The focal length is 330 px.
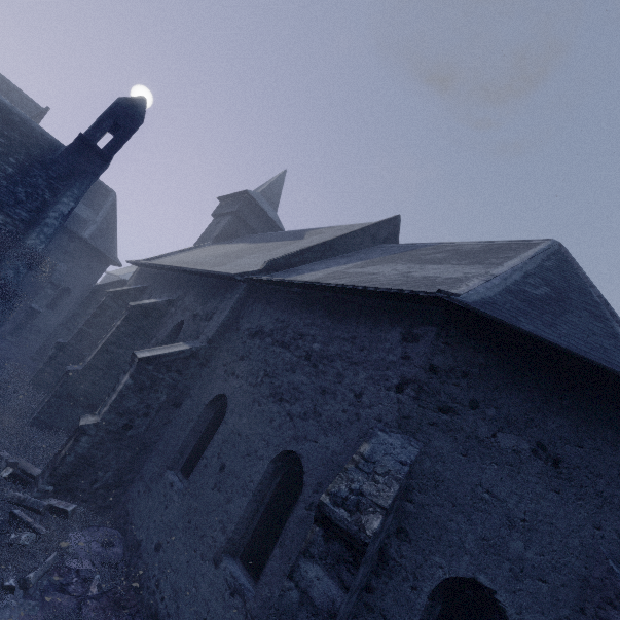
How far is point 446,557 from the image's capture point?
433 centimetres

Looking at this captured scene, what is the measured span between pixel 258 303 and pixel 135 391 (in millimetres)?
3789

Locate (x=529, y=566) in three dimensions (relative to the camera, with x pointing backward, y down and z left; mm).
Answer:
(-4251, 3274, -2804)

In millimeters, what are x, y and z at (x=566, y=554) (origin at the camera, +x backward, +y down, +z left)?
(-4267, 3141, -3290)

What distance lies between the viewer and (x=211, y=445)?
7195mm

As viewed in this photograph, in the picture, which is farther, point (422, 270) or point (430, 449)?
point (422, 270)

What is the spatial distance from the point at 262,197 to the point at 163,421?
19.3 meters

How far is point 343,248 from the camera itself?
476 inches

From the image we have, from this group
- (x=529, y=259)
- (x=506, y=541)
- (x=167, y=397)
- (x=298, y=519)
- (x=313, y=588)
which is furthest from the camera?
(x=167, y=397)

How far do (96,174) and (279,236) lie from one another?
27.7ft

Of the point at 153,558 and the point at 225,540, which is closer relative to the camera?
the point at 225,540

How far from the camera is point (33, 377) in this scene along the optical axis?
13.6 meters

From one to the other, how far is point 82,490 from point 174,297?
6.95 meters

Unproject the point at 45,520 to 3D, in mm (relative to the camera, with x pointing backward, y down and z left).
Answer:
(-6871, 4391, 5507)

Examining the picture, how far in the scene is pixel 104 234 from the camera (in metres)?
23.5

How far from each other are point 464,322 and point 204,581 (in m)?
6.02

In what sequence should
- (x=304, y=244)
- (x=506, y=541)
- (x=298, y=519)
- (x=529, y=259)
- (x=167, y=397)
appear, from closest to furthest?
(x=506, y=541) < (x=298, y=519) < (x=529, y=259) < (x=167, y=397) < (x=304, y=244)

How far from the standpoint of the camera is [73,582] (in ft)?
20.0

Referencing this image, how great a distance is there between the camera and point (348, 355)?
6.19m

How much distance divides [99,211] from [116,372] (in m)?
16.9

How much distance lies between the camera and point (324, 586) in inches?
136

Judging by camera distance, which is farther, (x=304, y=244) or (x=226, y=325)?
(x=304, y=244)

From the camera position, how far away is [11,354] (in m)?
16.8
